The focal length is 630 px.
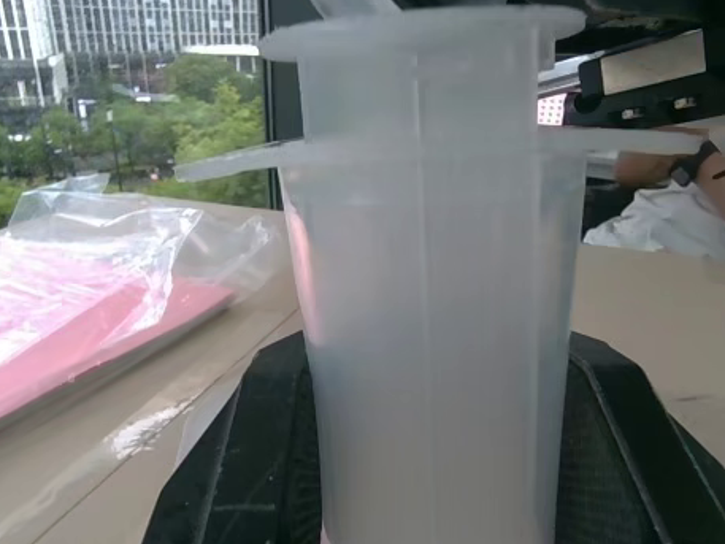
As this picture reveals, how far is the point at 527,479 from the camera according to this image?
76 millimetres

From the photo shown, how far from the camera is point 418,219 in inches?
2.68

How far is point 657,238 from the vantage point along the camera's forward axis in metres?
0.907

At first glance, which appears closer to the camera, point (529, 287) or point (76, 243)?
point (529, 287)

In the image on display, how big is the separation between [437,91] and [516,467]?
0.045 m

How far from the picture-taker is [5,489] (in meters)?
0.271

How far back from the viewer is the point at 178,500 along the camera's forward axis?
63 millimetres

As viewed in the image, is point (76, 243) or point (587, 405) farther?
point (76, 243)

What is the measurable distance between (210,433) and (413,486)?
0.084ft

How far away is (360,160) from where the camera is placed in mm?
69

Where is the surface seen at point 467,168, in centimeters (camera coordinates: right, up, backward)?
(1.1, 1.1, -6.7)

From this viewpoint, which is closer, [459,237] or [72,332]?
[459,237]

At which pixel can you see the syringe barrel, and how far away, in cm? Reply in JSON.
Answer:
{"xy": [430, 341], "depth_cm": 7.1}

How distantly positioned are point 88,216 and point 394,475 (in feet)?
1.673

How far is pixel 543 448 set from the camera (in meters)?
0.075

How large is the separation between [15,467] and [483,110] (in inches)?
11.76

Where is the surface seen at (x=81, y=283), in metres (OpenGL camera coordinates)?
(-0.195, -0.008, -0.437)

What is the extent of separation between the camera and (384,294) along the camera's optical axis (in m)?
0.071
